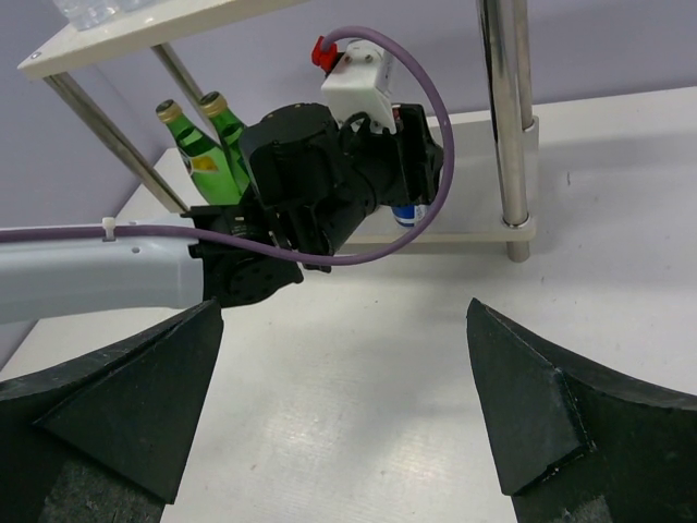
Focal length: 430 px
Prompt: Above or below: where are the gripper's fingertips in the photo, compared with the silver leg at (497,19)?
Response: below

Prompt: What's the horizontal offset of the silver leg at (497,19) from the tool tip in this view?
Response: 10.1 centimetres to the right

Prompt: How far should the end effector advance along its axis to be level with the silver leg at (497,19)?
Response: 23.7 centimetres

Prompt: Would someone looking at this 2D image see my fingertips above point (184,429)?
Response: yes

